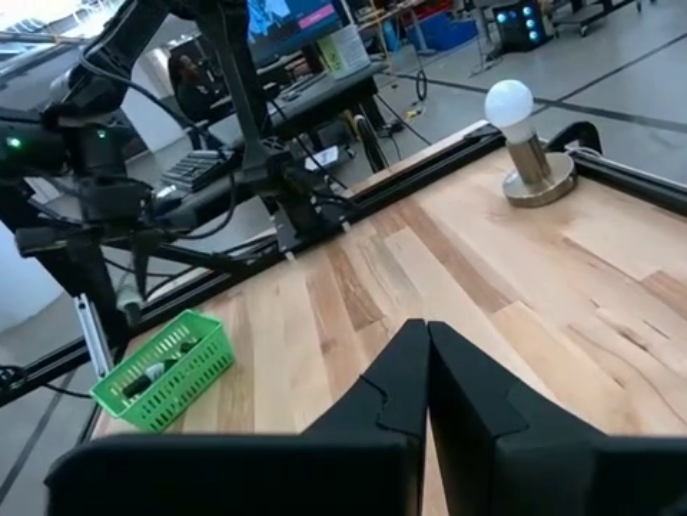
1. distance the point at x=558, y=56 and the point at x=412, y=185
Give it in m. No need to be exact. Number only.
3.95
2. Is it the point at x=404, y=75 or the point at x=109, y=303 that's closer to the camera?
point at x=109, y=303
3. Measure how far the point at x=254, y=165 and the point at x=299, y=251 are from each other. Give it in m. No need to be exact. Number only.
0.16
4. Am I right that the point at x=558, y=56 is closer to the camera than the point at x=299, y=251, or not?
no
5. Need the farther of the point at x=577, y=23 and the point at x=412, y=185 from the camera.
point at x=577, y=23
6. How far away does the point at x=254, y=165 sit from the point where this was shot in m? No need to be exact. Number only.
0.72
